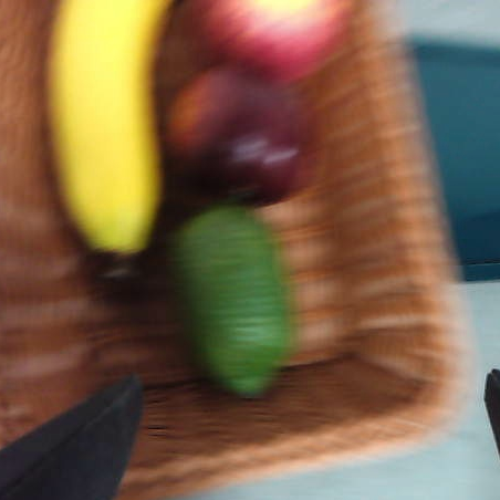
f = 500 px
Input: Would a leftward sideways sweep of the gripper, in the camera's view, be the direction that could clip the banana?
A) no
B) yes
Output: B
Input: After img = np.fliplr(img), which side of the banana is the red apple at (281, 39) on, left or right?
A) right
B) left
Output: B
